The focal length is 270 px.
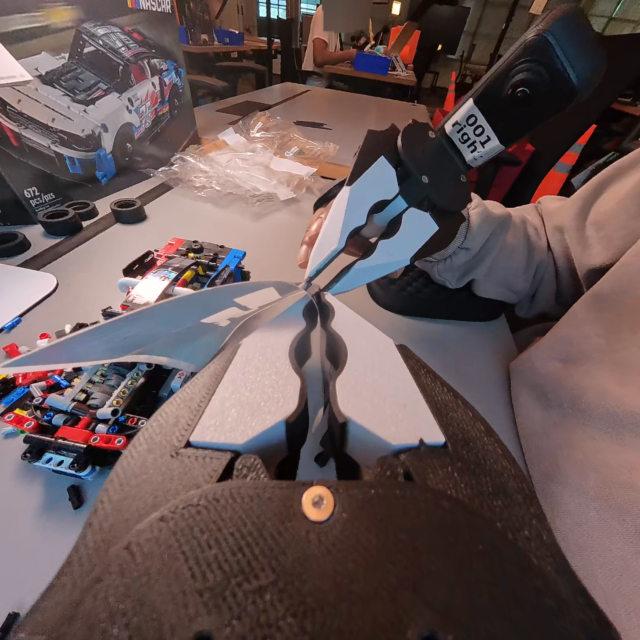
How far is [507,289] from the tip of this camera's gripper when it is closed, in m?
0.288

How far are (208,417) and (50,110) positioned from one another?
53.8cm

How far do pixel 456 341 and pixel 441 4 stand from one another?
632.0 cm

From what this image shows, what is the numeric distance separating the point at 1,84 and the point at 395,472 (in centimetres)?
47.1

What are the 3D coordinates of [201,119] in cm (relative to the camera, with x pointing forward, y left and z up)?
(74.2, 32.7, 55.4)

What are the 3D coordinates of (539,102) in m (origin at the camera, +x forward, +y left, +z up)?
(0.145, -0.119, 0.117)

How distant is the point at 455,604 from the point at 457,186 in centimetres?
22.9

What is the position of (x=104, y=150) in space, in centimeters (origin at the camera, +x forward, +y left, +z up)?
(43.8, 35.1, 27.6)

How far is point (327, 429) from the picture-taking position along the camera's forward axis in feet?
0.713

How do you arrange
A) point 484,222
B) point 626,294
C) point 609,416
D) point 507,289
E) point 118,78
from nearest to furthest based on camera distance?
point 609,416
point 626,294
point 484,222
point 507,289
point 118,78

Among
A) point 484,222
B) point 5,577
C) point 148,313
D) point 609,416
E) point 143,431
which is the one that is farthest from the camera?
point 484,222

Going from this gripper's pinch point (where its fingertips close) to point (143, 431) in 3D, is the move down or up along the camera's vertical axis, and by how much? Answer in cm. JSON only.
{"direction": "down", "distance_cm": 4.2}

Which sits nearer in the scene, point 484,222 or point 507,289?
point 484,222

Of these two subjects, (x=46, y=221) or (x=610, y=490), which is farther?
(x=46, y=221)

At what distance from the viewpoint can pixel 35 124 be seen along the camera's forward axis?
35.1 cm

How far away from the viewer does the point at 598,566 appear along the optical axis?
16.4 cm

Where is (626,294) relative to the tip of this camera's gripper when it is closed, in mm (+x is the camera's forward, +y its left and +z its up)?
(56, -239, 5)

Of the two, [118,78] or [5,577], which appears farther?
[118,78]

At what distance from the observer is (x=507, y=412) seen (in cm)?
26.1

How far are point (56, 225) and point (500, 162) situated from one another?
1078 mm

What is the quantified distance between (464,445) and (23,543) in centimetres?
26.1

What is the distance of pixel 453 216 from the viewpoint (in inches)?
7.80

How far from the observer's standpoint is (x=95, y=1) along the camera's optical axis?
14.54 inches

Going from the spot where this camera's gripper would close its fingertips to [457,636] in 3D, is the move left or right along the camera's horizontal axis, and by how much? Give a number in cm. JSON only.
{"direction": "right", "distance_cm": 1.9}

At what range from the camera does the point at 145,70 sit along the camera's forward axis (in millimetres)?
458

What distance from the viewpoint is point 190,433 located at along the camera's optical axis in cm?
6.6

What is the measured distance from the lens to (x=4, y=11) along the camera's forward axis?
11.80 inches
